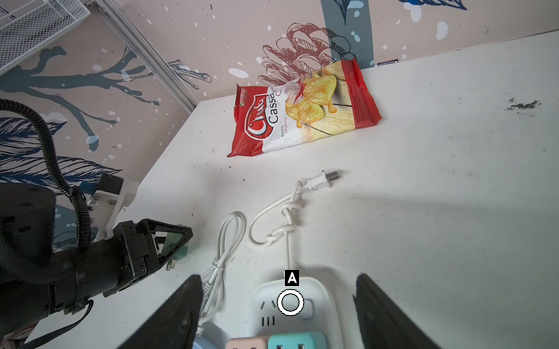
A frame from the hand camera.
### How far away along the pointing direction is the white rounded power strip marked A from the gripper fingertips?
68 mm

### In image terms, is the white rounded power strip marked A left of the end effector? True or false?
false

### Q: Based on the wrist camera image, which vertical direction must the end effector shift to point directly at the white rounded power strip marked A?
down

